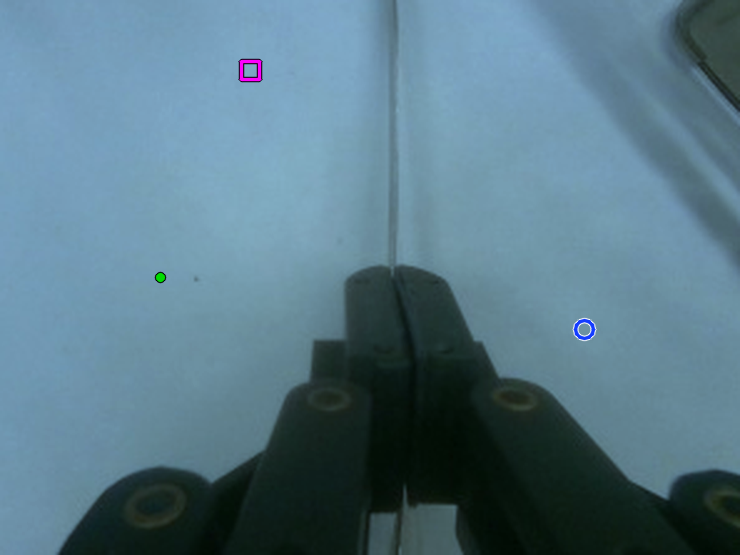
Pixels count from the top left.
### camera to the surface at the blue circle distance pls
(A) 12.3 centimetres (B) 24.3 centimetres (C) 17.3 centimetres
(A) 12.3 centimetres

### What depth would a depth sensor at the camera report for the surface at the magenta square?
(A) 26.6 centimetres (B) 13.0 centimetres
(B) 13.0 centimetres

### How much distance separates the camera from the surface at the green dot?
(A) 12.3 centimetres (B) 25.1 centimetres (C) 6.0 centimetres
(A) 12.3 centimetres

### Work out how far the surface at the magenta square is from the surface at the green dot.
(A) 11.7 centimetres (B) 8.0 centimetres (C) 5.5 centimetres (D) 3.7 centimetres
(C) 5.5 centimetres

